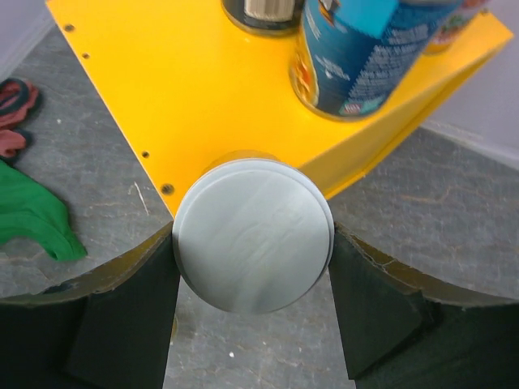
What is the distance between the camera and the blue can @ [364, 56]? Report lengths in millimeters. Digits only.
180

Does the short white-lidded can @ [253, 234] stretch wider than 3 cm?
Yes

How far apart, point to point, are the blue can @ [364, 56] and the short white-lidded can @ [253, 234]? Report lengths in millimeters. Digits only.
126

